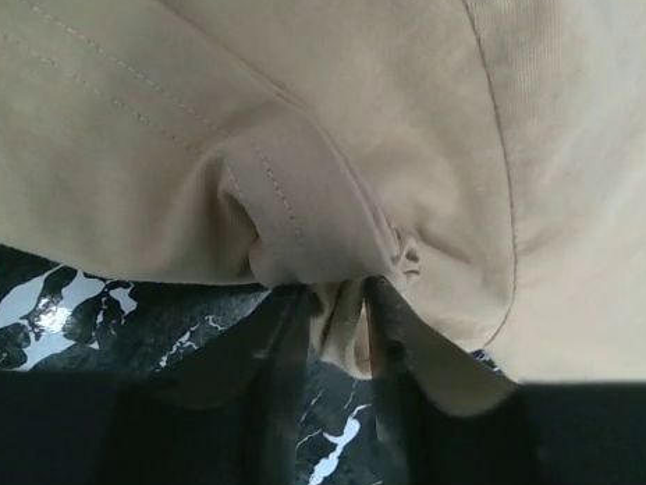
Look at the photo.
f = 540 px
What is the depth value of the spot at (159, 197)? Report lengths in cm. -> ~12.2 cm
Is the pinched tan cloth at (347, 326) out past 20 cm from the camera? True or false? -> False
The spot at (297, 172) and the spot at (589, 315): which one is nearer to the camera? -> The spot at (297, 172)
